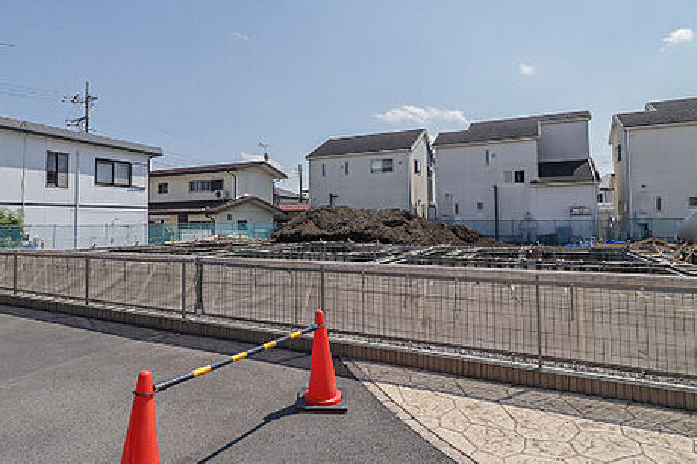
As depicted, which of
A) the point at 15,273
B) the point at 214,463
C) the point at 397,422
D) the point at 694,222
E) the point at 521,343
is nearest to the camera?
the point at 214,463

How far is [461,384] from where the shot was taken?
175 inches

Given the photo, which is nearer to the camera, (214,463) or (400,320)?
(214,463)

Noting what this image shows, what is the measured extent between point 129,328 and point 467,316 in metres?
5.11

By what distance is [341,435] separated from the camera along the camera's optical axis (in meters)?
3.40

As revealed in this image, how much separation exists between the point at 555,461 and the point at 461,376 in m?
1.59

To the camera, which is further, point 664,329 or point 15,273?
point 15,273

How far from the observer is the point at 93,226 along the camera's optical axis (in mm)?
19709

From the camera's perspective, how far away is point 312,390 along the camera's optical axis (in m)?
3.90

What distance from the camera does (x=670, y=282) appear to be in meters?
3.95

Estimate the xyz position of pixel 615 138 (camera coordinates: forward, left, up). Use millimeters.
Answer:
(31731, -19124, 6757)

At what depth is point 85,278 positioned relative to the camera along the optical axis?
746 cm

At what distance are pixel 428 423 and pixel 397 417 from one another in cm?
25

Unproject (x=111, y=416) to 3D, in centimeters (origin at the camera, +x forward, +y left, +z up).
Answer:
(366, 204, -158)

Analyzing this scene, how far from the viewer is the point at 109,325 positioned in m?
6.78

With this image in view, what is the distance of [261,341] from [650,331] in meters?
4.25

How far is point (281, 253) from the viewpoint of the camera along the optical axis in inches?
506

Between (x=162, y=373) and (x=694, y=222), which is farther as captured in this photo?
(x=694, y=222)

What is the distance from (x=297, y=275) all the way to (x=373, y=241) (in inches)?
689

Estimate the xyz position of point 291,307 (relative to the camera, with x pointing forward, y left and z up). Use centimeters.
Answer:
(562, 76, -97)

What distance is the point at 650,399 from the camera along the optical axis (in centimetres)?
398

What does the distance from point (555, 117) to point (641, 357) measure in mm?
32457

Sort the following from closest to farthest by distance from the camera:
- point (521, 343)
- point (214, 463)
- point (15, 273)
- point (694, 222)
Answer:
point (214, 463), point (521, 343), point (15, 273), point (694, 222)
